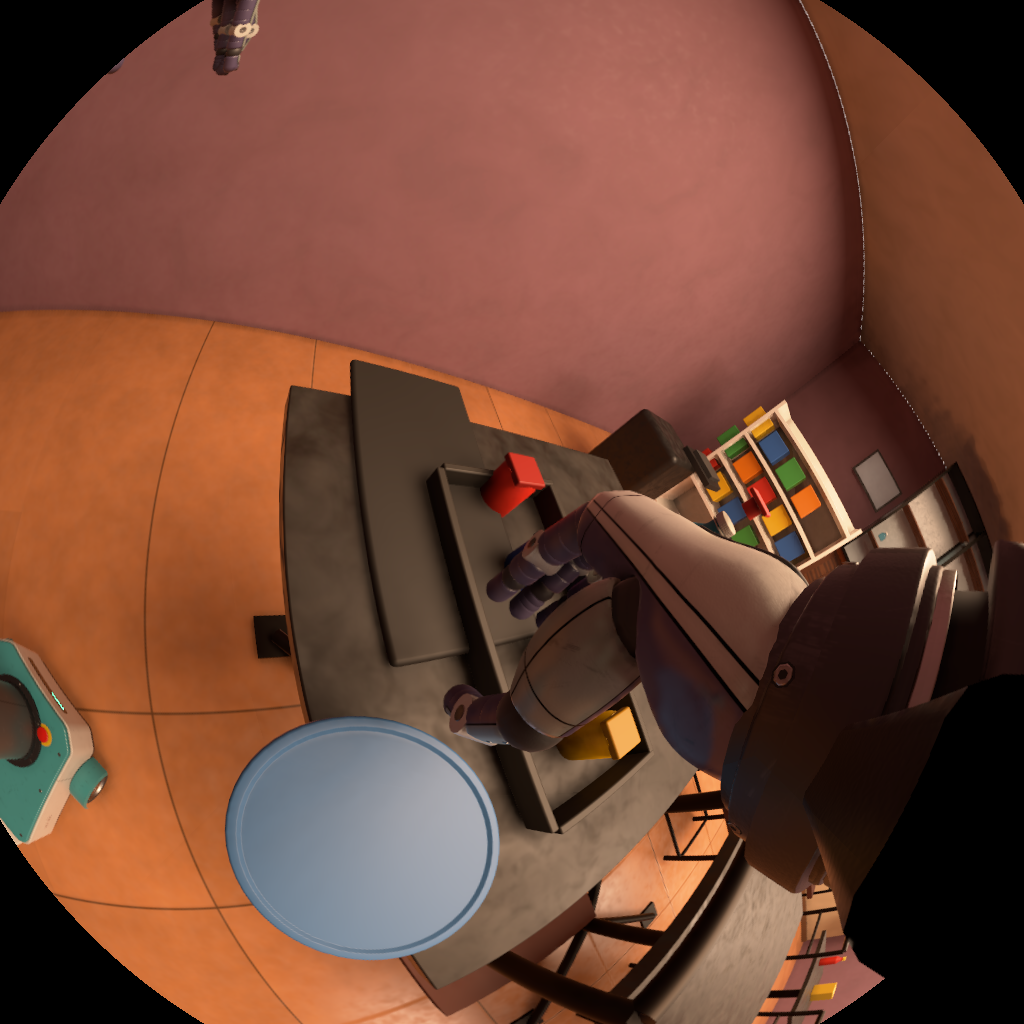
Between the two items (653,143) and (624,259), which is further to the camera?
(624,259)

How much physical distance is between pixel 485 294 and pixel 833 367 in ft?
14.905

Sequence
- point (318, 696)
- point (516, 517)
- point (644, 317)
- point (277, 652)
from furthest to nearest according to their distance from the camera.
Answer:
1. point (644, 317)
2. point (277, 652)
3. point (516, 517)
4. point (318, 696)

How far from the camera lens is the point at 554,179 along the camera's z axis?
1.080 m

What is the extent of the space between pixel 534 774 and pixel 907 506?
393.2 centimetres

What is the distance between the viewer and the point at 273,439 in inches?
43.30

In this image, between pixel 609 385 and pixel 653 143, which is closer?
pixel 653 143

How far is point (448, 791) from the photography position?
0.139 metres

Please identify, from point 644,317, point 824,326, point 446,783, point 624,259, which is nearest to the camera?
point 446,783

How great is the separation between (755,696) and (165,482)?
1.337 meters

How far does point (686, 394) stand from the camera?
9.670 feet

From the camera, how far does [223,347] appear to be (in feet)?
3.575

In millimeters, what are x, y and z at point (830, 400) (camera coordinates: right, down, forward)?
(4000, -1400, 3115)

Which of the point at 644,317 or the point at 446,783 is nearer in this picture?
the point at 446,783

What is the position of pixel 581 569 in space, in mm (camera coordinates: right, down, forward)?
(35, 29, 178)

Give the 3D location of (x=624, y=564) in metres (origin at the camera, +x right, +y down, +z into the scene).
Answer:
(0.029, 0.013, 0.088)

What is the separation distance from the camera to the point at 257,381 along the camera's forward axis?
1.149 metres

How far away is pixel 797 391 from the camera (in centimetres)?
345.5

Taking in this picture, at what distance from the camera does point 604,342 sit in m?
2.127

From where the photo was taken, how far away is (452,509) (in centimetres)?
28.1

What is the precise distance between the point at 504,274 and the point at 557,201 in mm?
461

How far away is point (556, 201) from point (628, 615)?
1.810 meters

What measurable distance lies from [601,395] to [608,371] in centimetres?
26.3
